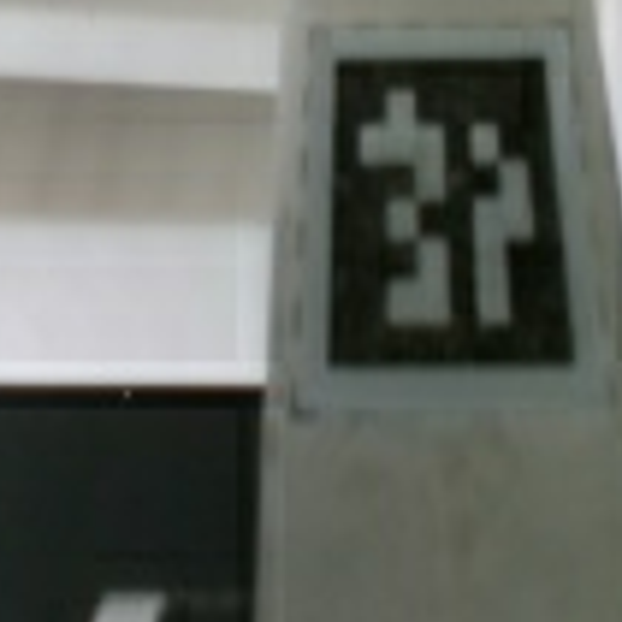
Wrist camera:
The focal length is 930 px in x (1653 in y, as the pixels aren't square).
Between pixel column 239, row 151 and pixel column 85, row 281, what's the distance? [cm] My estimate is 2.9 centimetres.
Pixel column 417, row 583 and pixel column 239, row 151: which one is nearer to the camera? I'd say pixel column 417, row 583.
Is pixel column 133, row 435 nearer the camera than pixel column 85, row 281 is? No.
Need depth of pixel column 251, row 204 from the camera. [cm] 16.1 centimetres.
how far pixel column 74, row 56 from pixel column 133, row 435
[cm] It comes to 8.2 centimetres.
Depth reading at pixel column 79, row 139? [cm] Estimated at 16.4 centimetres.
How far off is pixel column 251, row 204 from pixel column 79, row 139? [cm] Best guess: 3.0 centimetres.
